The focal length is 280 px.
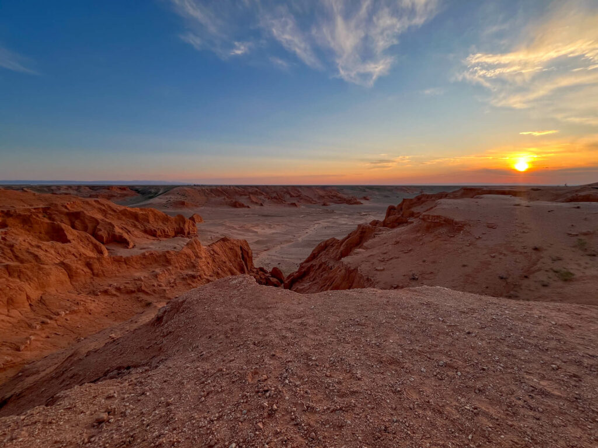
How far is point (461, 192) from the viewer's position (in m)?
24.2

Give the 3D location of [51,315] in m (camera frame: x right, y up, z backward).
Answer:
(-8.31, -3.07, -9.42)

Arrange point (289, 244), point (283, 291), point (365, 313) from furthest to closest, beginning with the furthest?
1. point (289, 244)
2. point (283, 291)
3. point (365, 313)

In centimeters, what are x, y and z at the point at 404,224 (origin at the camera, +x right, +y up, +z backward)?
(733, -2, -1939)

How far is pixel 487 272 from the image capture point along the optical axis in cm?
963

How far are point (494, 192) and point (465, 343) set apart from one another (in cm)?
2341

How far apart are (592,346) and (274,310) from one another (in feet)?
17.0

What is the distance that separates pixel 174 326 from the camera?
20.1 ft

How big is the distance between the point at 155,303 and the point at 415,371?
10.7 m

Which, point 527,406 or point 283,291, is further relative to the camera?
point 283,291

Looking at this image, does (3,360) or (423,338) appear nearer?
(423,338)

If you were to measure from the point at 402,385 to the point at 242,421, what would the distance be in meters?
1.97

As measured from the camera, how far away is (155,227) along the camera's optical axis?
20.1 m

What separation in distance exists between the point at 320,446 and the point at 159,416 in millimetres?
1980

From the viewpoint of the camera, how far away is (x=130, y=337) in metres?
6.68

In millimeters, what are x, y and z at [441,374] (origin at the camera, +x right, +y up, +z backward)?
(1867, -1974, -3668)

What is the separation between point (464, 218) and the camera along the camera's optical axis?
1320 cm

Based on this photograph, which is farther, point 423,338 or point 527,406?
point 423,338

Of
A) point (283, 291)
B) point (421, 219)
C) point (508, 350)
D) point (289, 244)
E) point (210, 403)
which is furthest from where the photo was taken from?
point (289, 244)

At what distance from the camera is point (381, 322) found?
5.11m

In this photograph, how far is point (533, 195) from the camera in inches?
866

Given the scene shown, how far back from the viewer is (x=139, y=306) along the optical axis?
11.2 m

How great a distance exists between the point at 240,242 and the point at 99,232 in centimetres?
782
